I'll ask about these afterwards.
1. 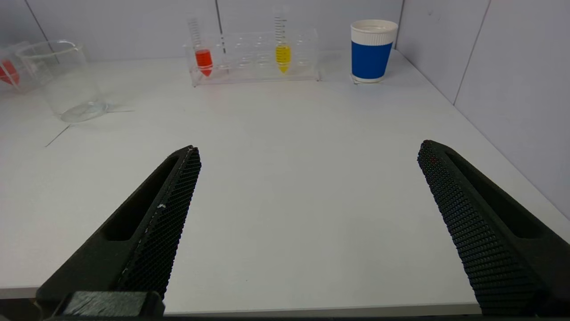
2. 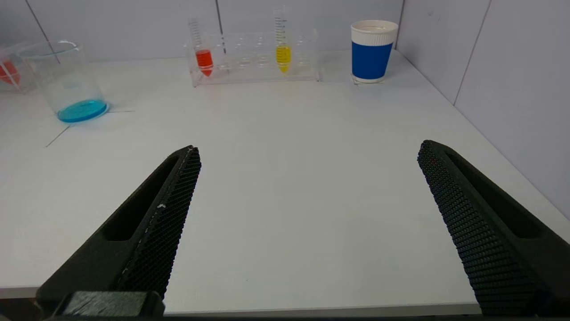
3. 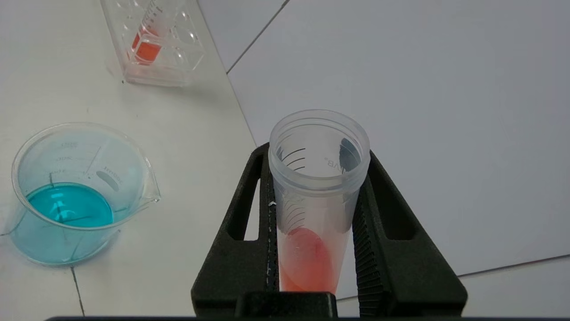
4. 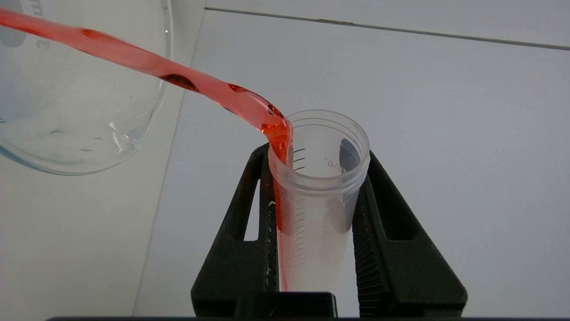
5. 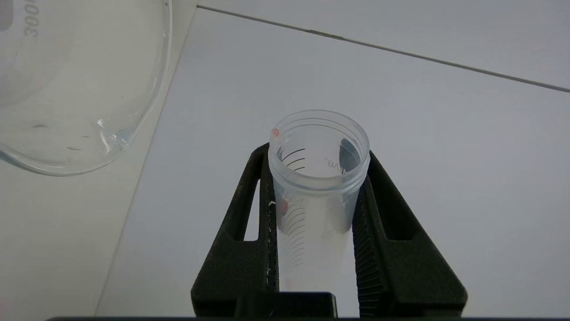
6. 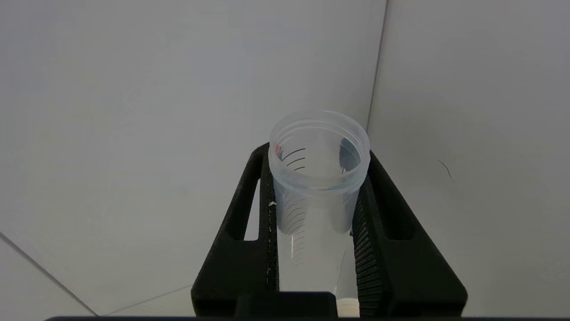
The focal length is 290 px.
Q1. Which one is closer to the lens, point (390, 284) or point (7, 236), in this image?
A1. point (390, 284)

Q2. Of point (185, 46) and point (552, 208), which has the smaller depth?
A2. point (552, 208)

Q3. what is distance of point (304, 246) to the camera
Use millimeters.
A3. about 153 mm

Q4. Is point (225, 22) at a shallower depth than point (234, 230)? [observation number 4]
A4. no

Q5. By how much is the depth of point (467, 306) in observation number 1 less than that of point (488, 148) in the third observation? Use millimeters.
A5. 62 mm

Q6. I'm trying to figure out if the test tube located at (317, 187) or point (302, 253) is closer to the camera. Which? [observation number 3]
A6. the test tube located at (317, 187)

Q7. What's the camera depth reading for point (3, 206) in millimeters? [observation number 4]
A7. about 161 mm

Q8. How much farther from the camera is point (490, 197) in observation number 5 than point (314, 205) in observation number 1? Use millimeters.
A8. 56 mm

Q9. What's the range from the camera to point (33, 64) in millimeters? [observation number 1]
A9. about 390 mm

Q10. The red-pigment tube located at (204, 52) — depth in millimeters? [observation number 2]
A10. about 523 mm

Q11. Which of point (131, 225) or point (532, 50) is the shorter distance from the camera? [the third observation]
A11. point (532, 50)

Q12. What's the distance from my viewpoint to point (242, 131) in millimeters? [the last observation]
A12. about 300 mm

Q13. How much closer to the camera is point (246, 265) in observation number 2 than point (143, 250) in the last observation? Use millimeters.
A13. 112 mm

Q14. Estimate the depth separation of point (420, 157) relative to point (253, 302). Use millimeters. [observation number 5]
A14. about 268 mm

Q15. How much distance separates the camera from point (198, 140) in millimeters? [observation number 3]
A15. about 399 mm

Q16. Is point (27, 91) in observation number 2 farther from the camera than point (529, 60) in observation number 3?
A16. yes

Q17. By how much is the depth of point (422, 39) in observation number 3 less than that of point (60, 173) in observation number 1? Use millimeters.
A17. 50 mm

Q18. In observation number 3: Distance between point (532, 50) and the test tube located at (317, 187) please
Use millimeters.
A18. about 270 mm

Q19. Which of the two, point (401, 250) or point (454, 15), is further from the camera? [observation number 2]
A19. point (454, 15)

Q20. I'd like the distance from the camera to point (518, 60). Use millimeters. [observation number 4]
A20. about 351 mm

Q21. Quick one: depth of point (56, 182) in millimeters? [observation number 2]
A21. about 336 mm

